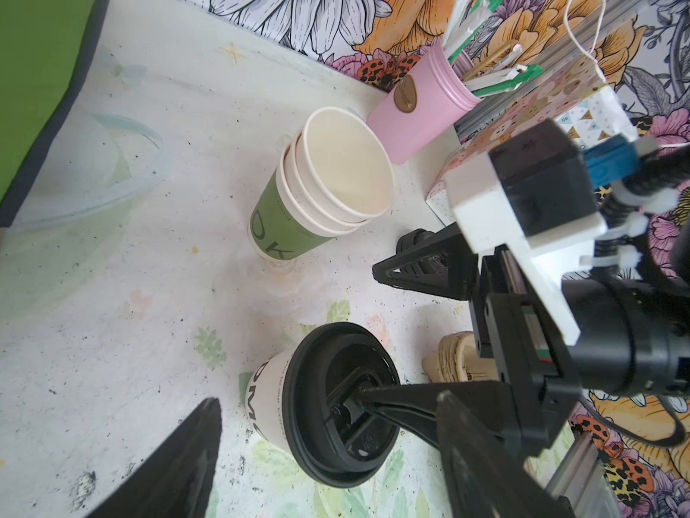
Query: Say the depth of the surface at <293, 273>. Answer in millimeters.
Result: I'd say 323 mm.
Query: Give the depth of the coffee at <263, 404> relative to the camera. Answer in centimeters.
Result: It's about 20.8 cm away.
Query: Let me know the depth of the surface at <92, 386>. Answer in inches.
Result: 7.7 in from the camera.
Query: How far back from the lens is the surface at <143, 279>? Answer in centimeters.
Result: 23.3 cm.
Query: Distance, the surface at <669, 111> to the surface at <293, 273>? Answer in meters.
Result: Roughly 0.726 m.
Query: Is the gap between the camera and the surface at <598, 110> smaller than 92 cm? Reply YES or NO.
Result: YES
